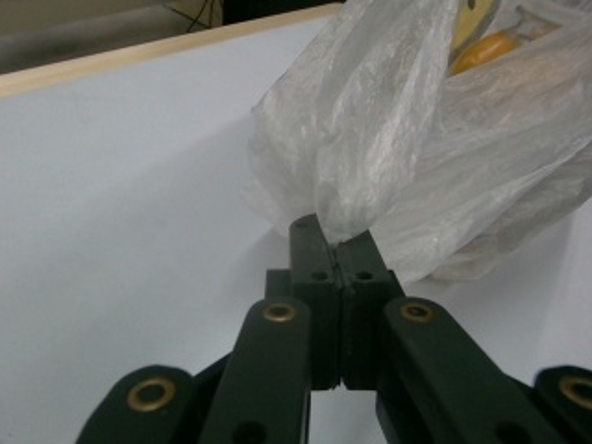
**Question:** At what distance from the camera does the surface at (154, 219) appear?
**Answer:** It's about 25.3cm away.

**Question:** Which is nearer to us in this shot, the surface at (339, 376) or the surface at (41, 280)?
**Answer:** Closer: the surface at (339, 376)

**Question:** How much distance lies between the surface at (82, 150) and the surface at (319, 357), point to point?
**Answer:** Somewhere around 26.9cm.

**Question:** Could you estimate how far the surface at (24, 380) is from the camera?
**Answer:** 17.5cm, roughly.

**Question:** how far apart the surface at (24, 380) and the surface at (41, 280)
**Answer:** They're about 5.4cm apart.

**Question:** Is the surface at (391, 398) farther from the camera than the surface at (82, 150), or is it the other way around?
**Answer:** the surface at (82, 150)

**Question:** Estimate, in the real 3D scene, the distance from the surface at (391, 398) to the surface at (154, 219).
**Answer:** roughly 21.1cm

